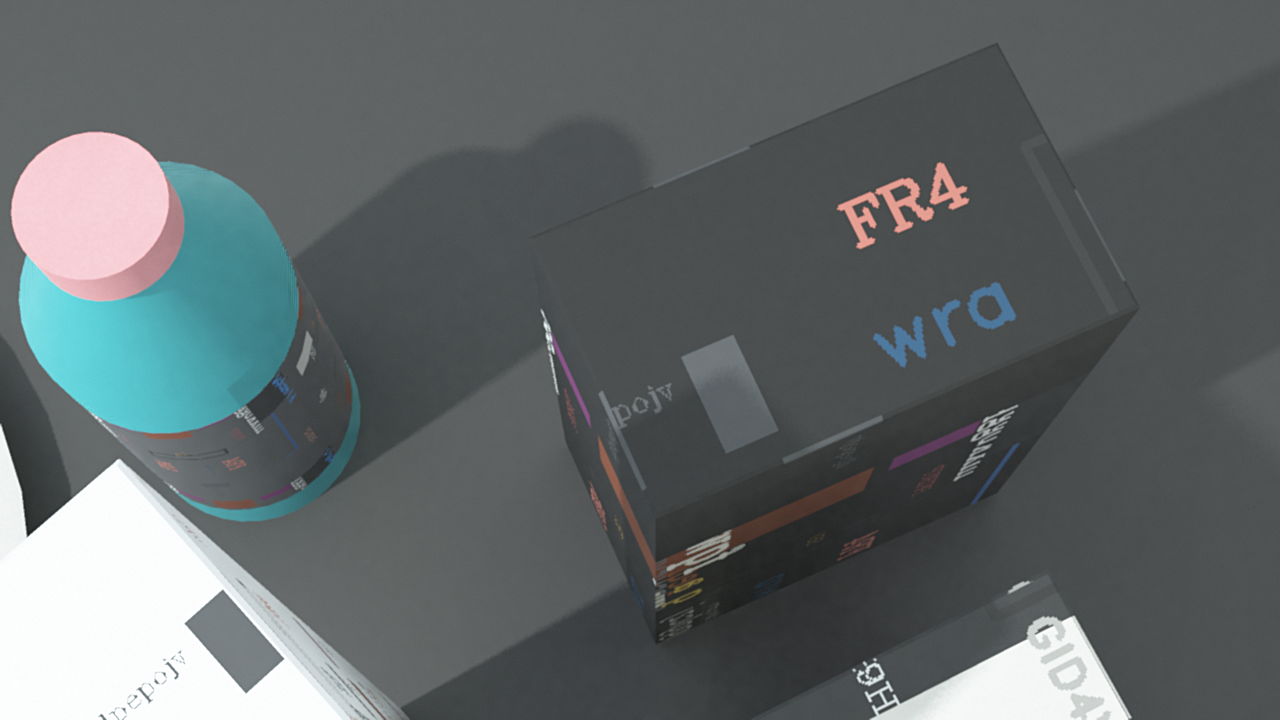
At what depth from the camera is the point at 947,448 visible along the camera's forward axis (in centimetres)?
42.5

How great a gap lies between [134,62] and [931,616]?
0.886 feet

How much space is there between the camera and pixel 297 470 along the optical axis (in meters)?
0.497

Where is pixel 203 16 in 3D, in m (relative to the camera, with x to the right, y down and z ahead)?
(-0.124, -0.098, 0.566)

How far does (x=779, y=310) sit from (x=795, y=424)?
0.022 m

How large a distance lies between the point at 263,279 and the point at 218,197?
2.0 cm

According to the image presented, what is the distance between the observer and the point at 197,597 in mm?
239

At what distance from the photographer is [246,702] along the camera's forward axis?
0.772ft

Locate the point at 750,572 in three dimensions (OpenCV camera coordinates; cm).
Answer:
(2.6, 5.0, 46.9)

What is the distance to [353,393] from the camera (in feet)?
1.713

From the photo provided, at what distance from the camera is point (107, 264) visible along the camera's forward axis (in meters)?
0.375

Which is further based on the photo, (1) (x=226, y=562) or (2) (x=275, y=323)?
(2) (x=275, y=323)

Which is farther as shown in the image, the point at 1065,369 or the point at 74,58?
the point at 74,58

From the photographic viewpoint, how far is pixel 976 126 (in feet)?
1.246

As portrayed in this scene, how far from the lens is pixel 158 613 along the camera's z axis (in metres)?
0.238

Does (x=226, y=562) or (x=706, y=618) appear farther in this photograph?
(x=706, y=618)

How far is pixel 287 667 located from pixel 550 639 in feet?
0.928
